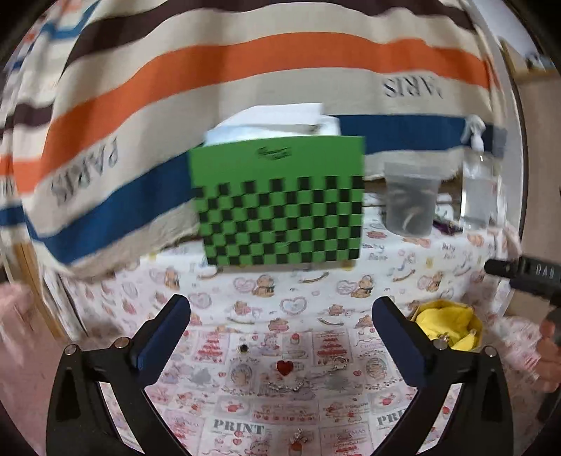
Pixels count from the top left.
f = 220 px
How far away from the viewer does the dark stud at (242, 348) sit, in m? Approx. 0.280 m.
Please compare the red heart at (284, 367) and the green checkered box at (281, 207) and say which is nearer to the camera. The green checkered box.
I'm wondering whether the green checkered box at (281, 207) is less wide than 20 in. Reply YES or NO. YES.
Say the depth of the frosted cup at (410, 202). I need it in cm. Approx. 26.0 cm.
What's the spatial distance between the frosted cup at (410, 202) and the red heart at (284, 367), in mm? Approx. 283 mm.
